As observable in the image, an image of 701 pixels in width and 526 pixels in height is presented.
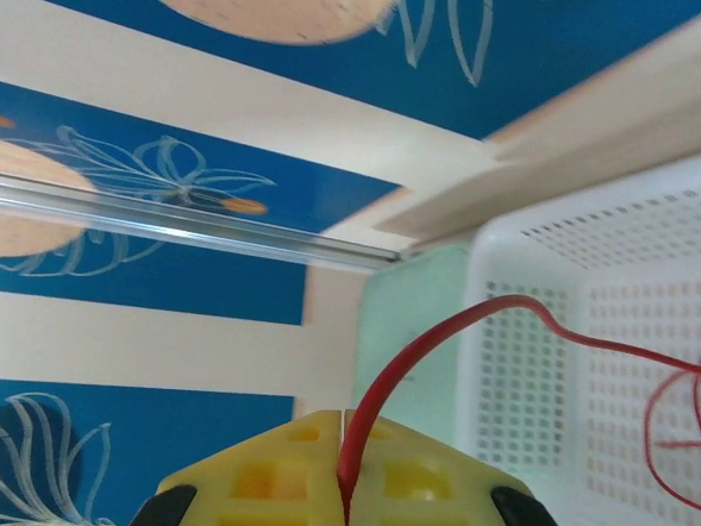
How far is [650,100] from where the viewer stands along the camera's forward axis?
12.62 inches

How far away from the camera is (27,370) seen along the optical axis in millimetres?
572

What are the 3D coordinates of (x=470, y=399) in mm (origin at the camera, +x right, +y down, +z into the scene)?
(101, 115, 395)

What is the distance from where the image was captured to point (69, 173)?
0.544 meters

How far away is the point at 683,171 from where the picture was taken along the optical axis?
0.876ft

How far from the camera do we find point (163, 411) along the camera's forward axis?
2.073 ft

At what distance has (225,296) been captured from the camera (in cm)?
69.1

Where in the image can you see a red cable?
(363, 415)

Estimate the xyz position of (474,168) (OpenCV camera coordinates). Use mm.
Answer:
(118, -90, 450)

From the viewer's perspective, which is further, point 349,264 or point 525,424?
point 349,264

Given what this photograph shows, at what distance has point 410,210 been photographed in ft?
1.924

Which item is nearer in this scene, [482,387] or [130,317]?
[482,387]

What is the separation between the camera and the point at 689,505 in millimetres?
321

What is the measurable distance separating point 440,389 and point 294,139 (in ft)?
0.894

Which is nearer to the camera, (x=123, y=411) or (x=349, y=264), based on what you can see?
(x=123, y=411)

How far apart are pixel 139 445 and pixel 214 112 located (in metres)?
0.468

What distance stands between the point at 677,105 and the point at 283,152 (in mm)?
314

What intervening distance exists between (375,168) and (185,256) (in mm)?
345
